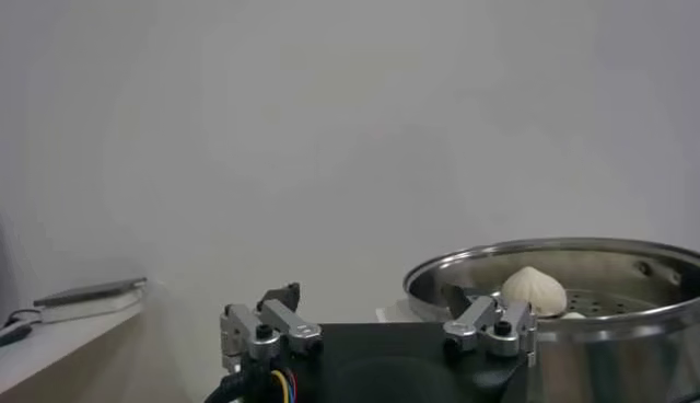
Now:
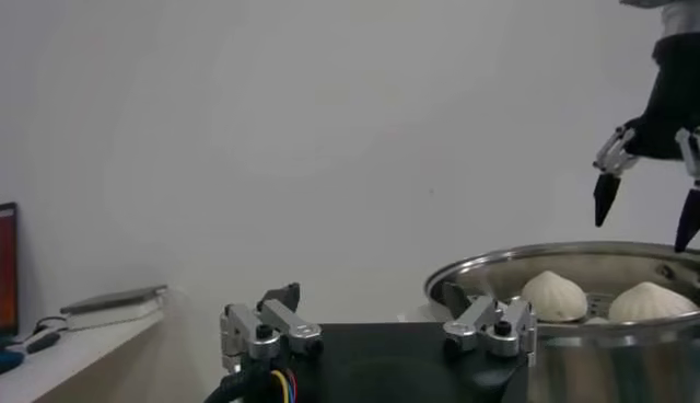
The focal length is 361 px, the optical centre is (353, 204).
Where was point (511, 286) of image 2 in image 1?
[492, 282]
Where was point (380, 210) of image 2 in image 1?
[364, 204]
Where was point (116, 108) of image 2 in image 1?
[95, 95]
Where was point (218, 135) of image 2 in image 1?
[200, 125]
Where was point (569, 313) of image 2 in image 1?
[548, 309]
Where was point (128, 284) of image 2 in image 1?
[106, 276]
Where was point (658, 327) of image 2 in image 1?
[633, 322]
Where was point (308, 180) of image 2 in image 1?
[293, 172]
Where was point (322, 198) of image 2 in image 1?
[306, 191]
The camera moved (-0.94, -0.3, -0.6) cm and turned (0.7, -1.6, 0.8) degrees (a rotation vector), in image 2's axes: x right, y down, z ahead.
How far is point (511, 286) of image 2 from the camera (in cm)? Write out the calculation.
Match in image 1: (492, 282)
Lens distortion: small
Corrected for the turn = (492, 282) rotated by (-0.7, 1.6, -0.8) degrees = (505, 285)
Parallax in x = 505 - 511 = -6 px, too small to triangulate
Depth by eye ≈ 50.7 cm
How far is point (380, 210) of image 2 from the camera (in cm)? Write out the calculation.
Match in image 1: (364, 204)
Lens distortion: small
Corrected for the turn = (364, 204) rotated by (-0.7, 1.6, -0.8) degrees = (374, 208)
Parallax in x = 374 - 380 = -6 px, too small to triangulate
Depth by eye ≈ 64.5 cm
